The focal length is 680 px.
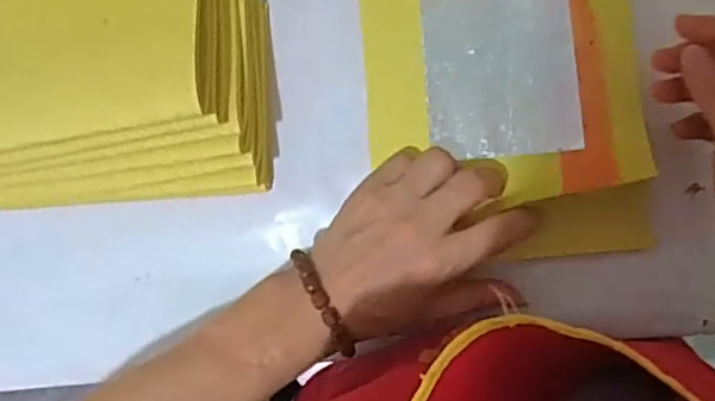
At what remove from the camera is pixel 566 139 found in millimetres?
377

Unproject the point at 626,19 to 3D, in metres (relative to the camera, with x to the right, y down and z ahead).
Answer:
(0.158, -0.107, 0.379)

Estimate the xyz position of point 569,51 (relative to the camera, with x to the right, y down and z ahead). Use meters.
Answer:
(0.123, -0.087, 0.380)

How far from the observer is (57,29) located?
0.374m

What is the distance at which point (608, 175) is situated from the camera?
0.367 metres

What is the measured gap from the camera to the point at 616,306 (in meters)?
0.385

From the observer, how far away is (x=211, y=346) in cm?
34.5

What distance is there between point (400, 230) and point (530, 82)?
0.124 meters

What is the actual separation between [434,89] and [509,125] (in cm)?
4.9

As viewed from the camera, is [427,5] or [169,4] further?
[427,5]

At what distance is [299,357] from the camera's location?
34.3 centimetres

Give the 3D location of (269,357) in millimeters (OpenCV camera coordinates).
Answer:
(-41, 77, 341)

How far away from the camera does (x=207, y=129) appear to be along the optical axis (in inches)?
14.17

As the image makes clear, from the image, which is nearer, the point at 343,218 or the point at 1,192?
the point at 343,218

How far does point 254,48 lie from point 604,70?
20.5 cm

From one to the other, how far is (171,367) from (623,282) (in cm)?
25.1

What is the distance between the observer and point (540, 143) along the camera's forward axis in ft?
1.250

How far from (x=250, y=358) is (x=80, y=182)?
14.6cm

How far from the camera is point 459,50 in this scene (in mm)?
393

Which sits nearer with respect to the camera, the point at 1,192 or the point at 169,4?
the point at 169,4

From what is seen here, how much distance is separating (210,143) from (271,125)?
55mm
